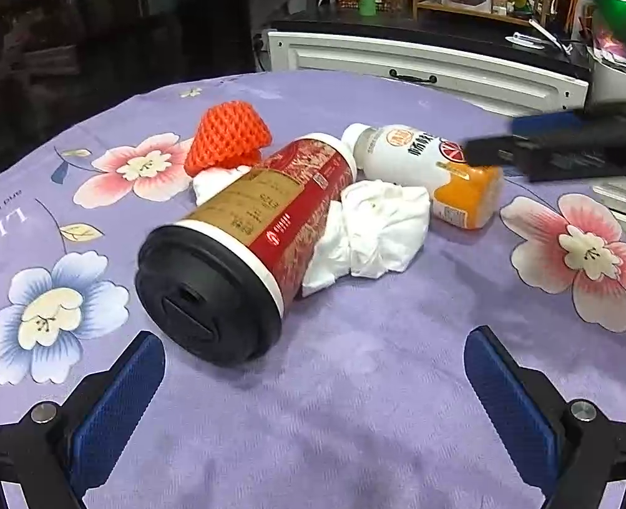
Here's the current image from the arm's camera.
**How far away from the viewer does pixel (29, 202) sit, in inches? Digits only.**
14.1

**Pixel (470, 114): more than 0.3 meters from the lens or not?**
yes

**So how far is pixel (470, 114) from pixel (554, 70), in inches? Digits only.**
15.4

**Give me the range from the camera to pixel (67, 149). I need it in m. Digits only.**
0.447

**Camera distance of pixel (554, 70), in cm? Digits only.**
61.7

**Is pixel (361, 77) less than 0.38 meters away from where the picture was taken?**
no

